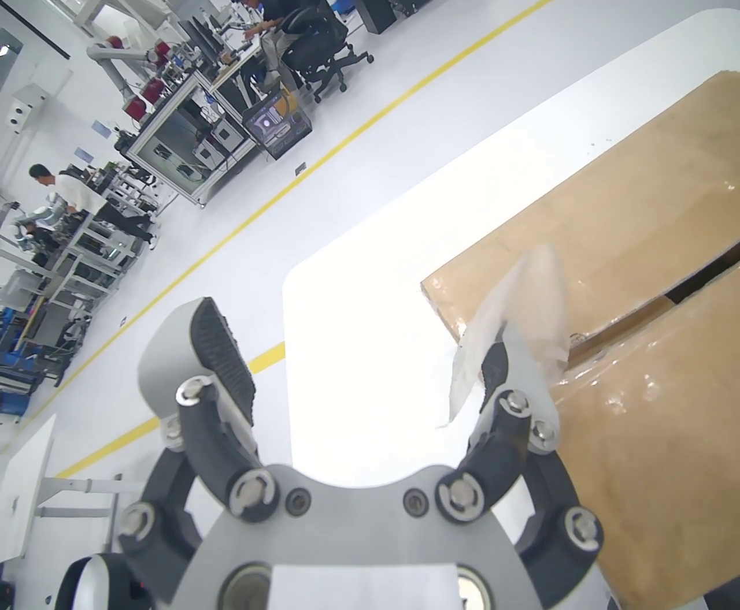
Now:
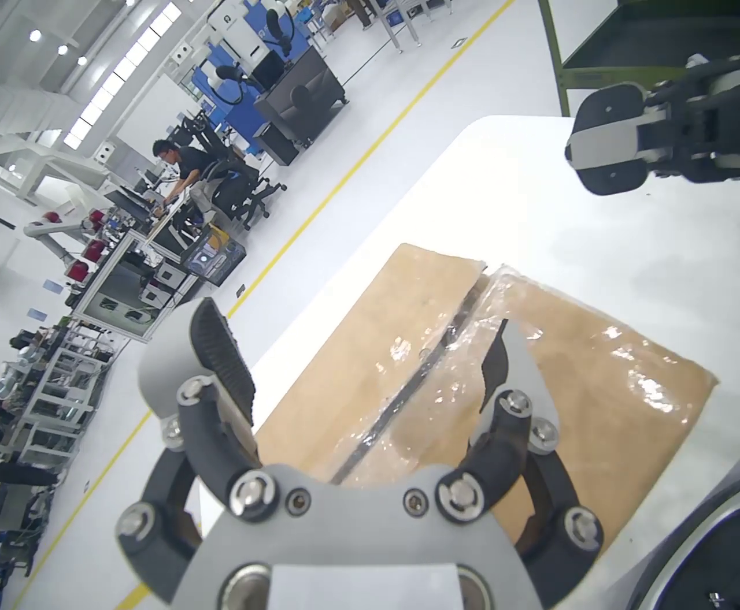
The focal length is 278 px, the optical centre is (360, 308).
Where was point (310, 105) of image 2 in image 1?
out of view
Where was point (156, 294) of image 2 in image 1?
[210, 153]
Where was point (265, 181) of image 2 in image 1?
[347, 48]
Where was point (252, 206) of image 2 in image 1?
[329, 74]
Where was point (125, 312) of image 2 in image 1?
[178, 164]
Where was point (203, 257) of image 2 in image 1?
[266, 122]
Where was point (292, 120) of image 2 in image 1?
out of view
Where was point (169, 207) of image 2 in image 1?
[239, 53]
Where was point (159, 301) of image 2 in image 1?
[213, 161]
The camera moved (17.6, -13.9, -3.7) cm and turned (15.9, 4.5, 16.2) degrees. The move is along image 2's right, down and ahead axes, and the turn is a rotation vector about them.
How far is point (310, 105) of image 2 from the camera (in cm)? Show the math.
Same point in image 1: out of view, so can't triangulate
Depth ≈ 318.1 cm
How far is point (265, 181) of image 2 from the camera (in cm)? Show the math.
Same point in image 1: (347, 48)
Lens distortion: too large to triangulate
Depth ≈ 345.8 cm
